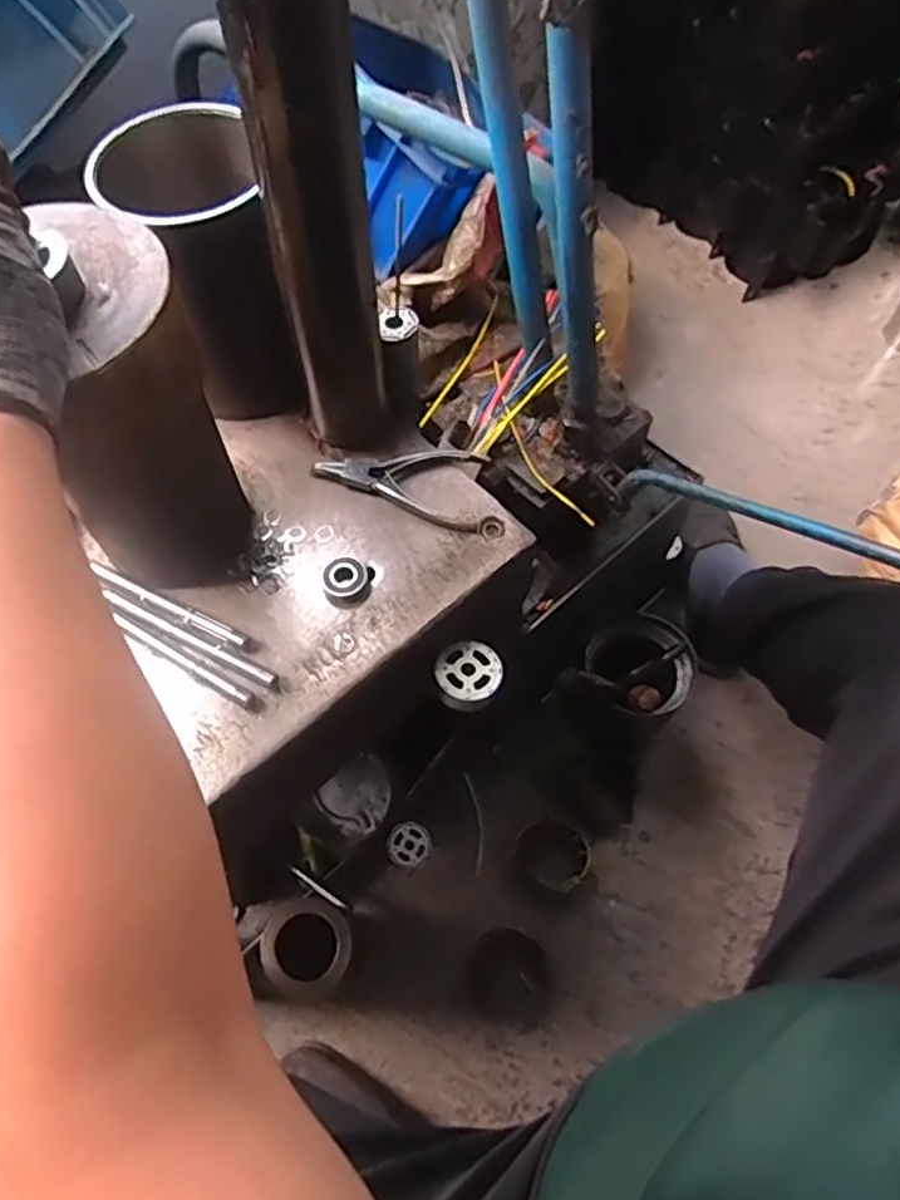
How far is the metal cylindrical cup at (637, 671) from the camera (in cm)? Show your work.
Edges: (591, 639), (690, 689)
Real size parallel to the image plane: about 12.3 cm
Size in pixels = sqrt((690 - 591)^2 + (689 - 639)^2) = 111 px
Focal length: about 750 px
Depth = focal length * real size / size in pixels = 750 * 12.3 / 111 = 83.1 cm
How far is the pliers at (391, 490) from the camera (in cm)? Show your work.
Edges: (314, 465), (503, 533)
Real size parallel to the image plane: about 15.8 cm
Size in pixels = sqrt((503 - 314)^2 + (533 - 465)^2) = 201 px
Depth = focal length * real size / size in pixels = 750 * 15.8 / 201 = 59.0 cm
